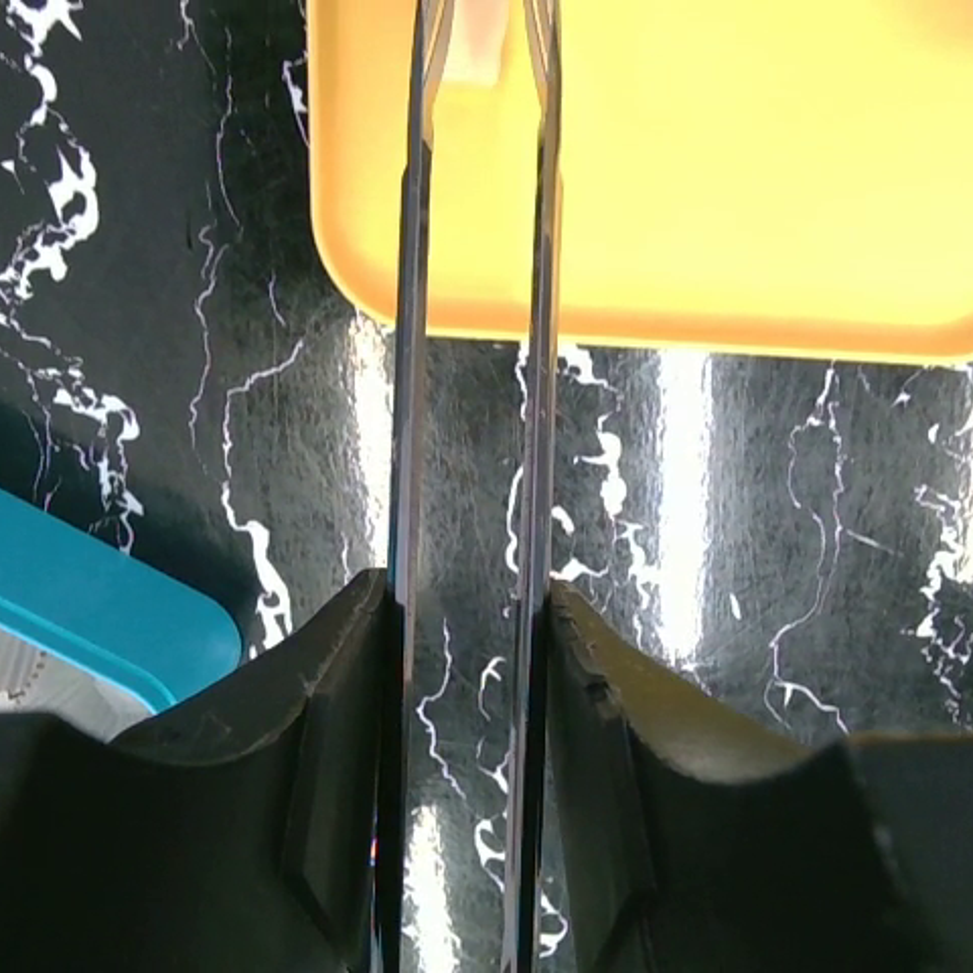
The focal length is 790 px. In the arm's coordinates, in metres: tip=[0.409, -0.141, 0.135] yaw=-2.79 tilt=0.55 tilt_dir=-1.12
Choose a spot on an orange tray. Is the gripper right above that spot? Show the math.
Orange tray: at (866, 181)
Where the gripper would land: (496, 437)
Offset right in the image ≈ 0.106 m
Offset up in the image ≈ 0.082 m
Image right, in the arm's axes = (cos(yaw), sin(yaw)) = (cos(-2.79), sin(-2.79)) = (-0.939, -0.344)
Image up, in the arm's axes = (-sin(yaw), cos(yaw)) = (0.344, -0.939)
Move = offset right × image right + offset up × image up = 0.106 × (-0.939, -0.344) + 0.082 × (0.344, -0.939) = (-0.071, -0.113) m
New position = tip + move = (0.409, -0.141) + (-0.071, -0.113) = (0.338, -0.254) m
Length of the move = √((-0.071)² + (-0.113)²) = 0.133 m
Lined up (within 0.02 m)? 0.133 ≥ 0.02, so no
